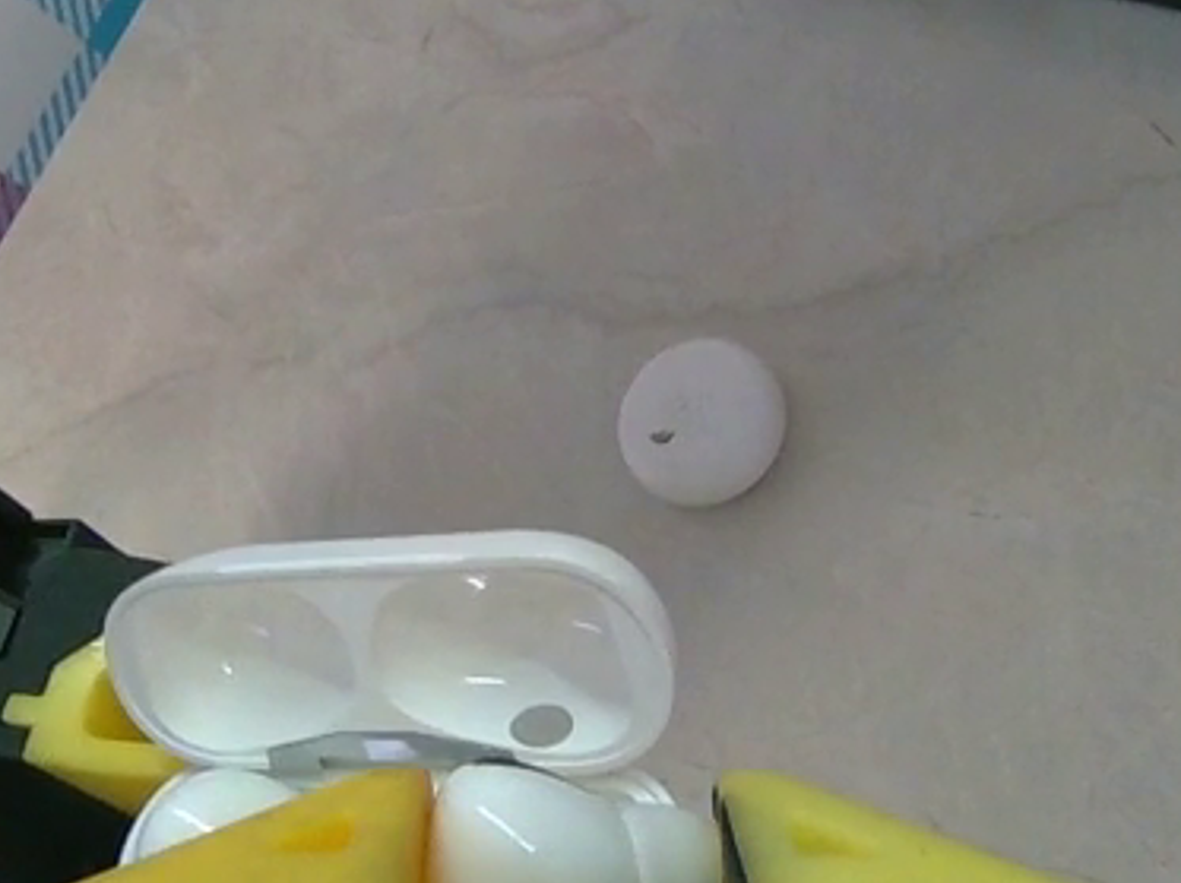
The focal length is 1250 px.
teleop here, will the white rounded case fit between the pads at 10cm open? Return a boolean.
True
